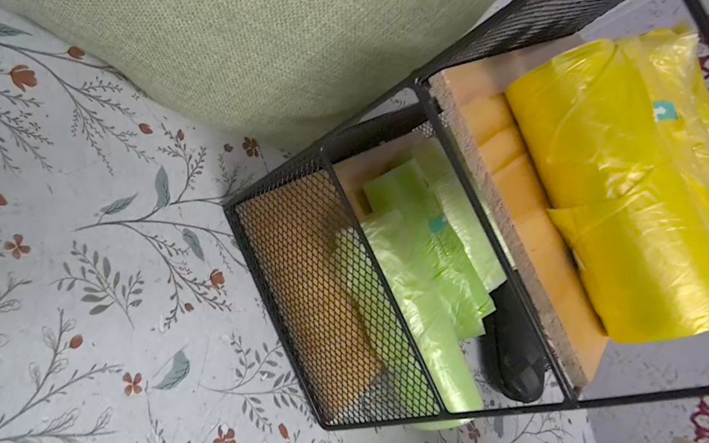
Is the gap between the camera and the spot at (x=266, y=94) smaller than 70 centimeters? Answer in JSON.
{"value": true}
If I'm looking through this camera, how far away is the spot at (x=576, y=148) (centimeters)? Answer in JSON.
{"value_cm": 26.9}
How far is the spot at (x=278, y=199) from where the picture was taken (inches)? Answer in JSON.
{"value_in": 12.4}
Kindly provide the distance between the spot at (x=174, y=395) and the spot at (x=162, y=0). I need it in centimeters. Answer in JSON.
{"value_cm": 19.4}
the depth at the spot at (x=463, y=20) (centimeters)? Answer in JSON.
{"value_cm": 30.3}
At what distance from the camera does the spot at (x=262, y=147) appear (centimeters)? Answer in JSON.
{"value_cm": 37.9}
